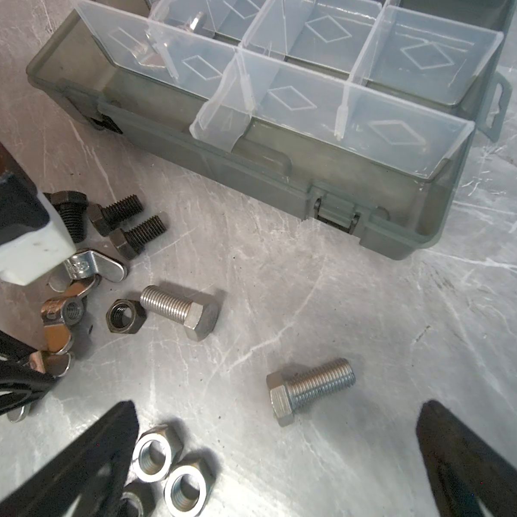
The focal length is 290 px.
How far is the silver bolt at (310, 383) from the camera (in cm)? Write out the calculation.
Real span: about 4.9 cm
Edge pixels: (271, 403), (349, 364)
Span in pixels = sqrt((349 - 271)^2 + (403 - 364)^2) = 87 px
Distance = focal length * real span / span in pixels = 290 * 4.9 / 87 = 16.3 cm
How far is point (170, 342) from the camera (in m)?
0.195
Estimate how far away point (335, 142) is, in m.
0.217
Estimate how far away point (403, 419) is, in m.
0.170
